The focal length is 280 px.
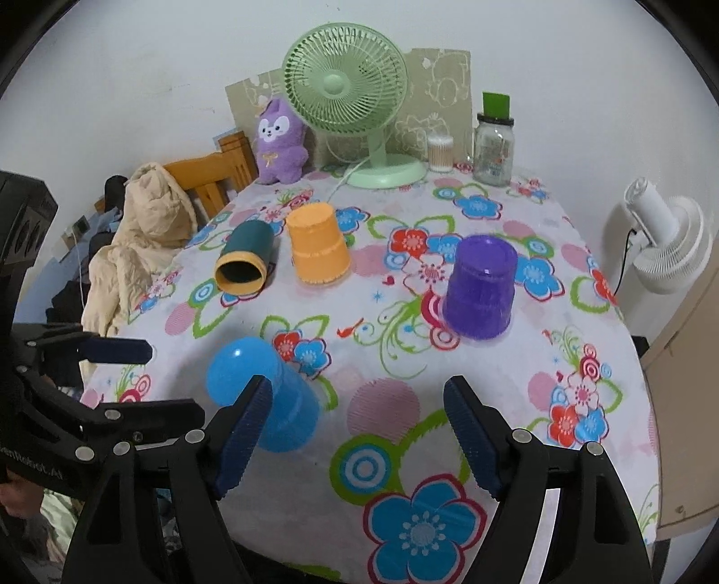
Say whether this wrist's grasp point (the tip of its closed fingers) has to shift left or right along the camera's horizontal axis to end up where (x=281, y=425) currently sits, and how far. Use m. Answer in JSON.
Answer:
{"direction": "left", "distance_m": 0.050}

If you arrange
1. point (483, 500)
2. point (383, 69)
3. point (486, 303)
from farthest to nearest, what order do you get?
point (383, 69)
point (486, 303)
point (483, 500)

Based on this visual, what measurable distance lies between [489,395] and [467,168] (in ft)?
1.735

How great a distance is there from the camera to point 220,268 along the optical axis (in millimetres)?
319

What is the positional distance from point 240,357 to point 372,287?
0.592 ft

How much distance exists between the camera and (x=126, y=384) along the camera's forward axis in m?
0.257

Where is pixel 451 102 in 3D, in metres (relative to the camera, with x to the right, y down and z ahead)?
(0.209, -0.453, 0.462)

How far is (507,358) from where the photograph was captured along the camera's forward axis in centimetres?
22.2

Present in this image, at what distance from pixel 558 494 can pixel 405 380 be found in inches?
6.66

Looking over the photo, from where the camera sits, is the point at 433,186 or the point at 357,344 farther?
the point at 433,186

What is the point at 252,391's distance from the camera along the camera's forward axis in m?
0.100

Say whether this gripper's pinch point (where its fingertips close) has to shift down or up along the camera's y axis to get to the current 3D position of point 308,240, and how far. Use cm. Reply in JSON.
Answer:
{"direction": "up", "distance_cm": 10.6}

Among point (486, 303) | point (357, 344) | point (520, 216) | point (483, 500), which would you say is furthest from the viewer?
point (520, 216)

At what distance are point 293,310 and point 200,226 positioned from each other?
31.97 inches

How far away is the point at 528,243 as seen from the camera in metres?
0.328

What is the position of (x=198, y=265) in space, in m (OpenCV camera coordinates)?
(-0.267, -0.070, 0.408)

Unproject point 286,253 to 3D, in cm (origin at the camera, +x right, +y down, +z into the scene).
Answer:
(-10.2, -7.8, 38.3)

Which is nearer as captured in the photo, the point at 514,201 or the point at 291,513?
the point at 291,513

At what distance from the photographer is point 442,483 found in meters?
0.163

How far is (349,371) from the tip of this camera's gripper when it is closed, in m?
0.114

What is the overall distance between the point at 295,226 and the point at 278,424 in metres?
0.193

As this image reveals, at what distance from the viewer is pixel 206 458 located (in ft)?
0.210

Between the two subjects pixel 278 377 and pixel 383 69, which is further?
pixel 383 69

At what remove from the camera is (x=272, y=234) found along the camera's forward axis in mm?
374

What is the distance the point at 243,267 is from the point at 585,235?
86.5 centimetres

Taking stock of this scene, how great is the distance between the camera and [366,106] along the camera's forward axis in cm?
35.3

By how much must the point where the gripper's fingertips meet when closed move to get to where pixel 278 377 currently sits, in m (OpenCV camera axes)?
(-0.048, 0.005, 0.026)
